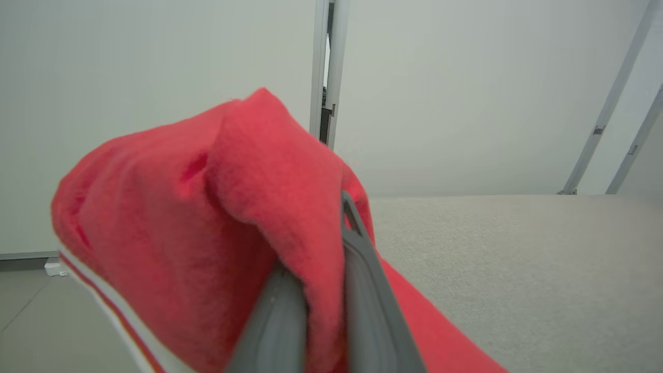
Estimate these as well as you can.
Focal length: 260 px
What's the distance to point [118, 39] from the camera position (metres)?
0.512 m

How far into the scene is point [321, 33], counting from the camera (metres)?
0.604 m

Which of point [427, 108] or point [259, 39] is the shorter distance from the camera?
Point [259, 39]

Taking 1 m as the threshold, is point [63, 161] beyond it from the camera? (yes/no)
No

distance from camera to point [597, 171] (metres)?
0.973 m

